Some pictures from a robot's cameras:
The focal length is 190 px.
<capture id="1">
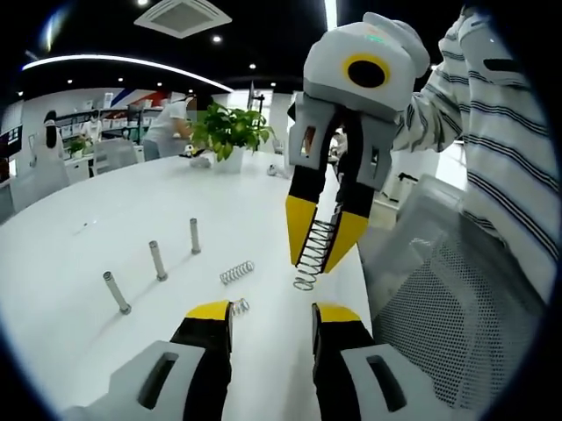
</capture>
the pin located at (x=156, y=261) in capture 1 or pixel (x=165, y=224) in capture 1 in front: the pin located at (x=156, y=261) in capture 1
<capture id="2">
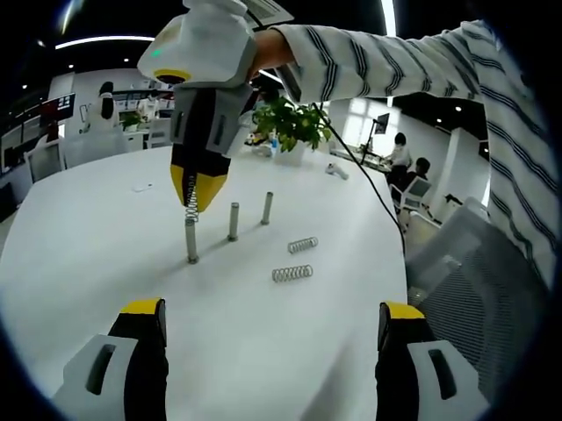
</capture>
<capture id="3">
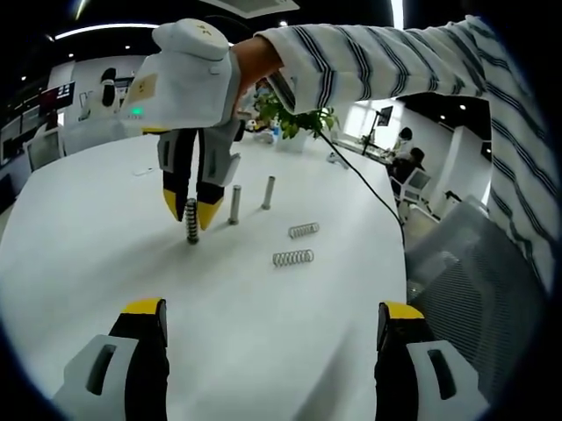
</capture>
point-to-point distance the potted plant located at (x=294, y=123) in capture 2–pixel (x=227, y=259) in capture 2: 71.8 cm
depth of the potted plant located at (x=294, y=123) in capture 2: 75.1 cm
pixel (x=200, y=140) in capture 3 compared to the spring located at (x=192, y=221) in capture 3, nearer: pixel (x=200, y=140) in capture 3
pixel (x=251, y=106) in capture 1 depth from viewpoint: 191.7 cm
